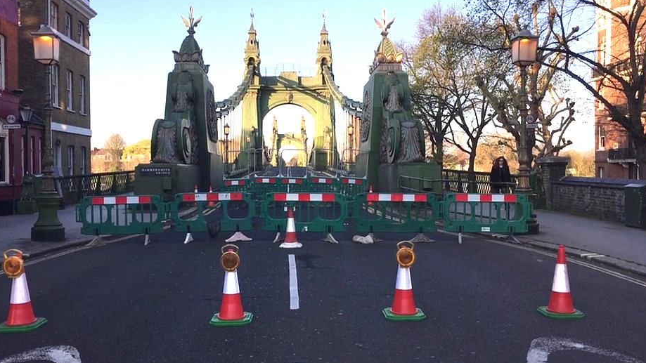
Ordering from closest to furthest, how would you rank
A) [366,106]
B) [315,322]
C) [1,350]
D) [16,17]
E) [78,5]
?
1. [1,350]
2. [315,322]
3. [16,17]
4. [366,106]
5. [78,5]

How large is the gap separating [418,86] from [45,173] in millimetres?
22722

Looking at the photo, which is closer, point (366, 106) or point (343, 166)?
point (366, 106)

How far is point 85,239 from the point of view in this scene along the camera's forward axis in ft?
40.0

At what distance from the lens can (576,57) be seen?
1858cm

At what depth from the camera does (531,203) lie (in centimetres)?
1245

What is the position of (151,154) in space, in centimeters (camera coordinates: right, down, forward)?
(-589, -92, 1923)

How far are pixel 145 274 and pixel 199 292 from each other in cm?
155

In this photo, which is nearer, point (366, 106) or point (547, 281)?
point (547, 281)

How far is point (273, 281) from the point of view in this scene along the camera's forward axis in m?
7.93

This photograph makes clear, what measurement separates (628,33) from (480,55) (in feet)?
24.3

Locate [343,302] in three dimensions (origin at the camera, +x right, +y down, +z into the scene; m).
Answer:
(0.24, 1.45, 6.72)

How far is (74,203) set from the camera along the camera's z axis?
71.2 ft

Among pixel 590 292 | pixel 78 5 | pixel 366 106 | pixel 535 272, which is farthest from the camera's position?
pixel 78 5

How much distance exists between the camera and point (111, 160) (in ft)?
195

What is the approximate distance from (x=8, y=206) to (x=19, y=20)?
1398 cm

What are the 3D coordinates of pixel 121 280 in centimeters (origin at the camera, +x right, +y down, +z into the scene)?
(-287, 141, 800)

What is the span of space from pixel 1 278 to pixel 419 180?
12.0m

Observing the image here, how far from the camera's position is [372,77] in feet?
72.6

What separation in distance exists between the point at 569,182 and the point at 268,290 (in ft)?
46.1

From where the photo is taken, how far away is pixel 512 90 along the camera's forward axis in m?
25.8

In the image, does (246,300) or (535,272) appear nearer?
(246,300)

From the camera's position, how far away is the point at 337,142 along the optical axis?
159ft
